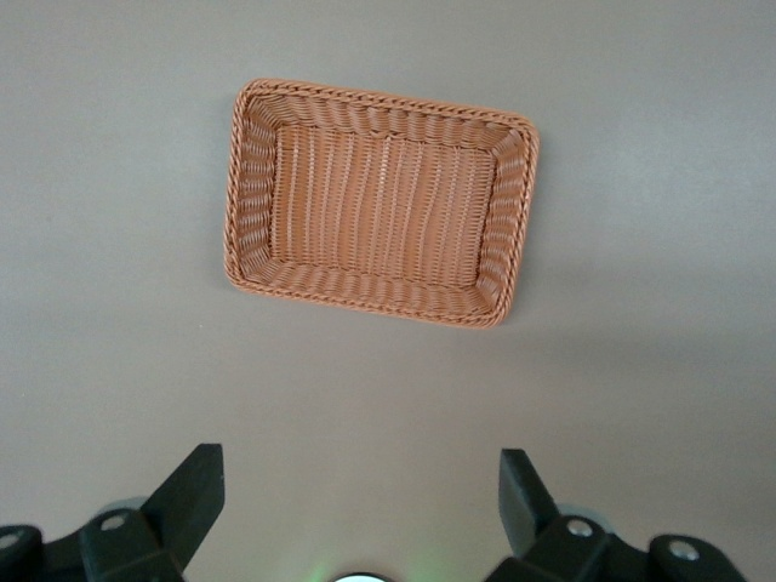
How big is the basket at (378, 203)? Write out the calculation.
Physical size ≈ 34.4 cm
Edge pixels: (228, 181), (526, 225)
Apparent size = √((526 − 228)² + (225 − 181)²) = 301 px
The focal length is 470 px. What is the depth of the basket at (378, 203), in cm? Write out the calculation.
Distance = focal length × physical size ÷ apparent size = 470 × 34.4 ÷ 301 = 53.7 cm
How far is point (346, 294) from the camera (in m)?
0.571
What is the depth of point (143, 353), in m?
0.652
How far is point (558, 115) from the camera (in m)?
0.564
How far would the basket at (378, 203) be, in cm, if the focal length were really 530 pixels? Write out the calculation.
Distance = focal length × physical size ÷ apparent size = 530 × 34.4 ÷ 301 = 60.6 cm
